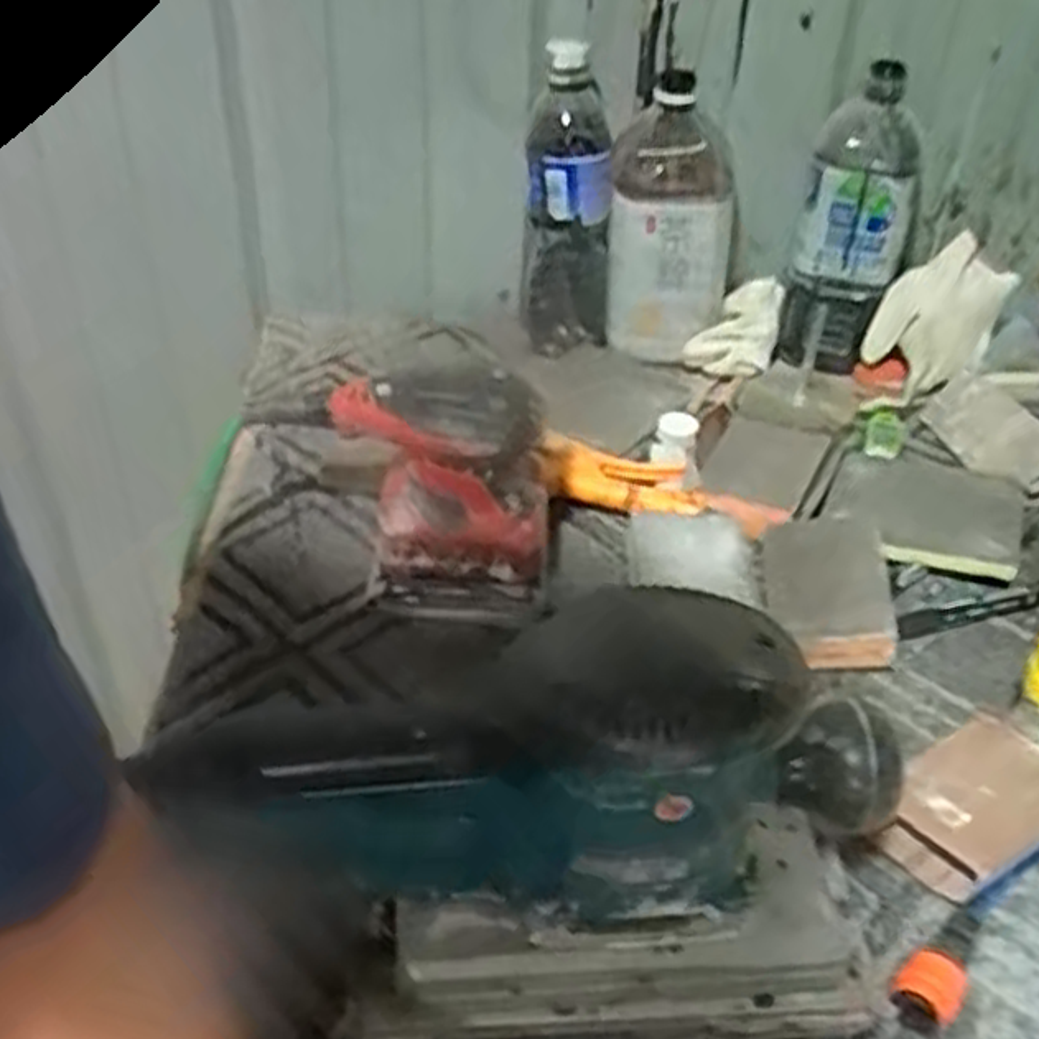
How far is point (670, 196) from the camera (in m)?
0.806
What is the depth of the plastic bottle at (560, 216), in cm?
84.0
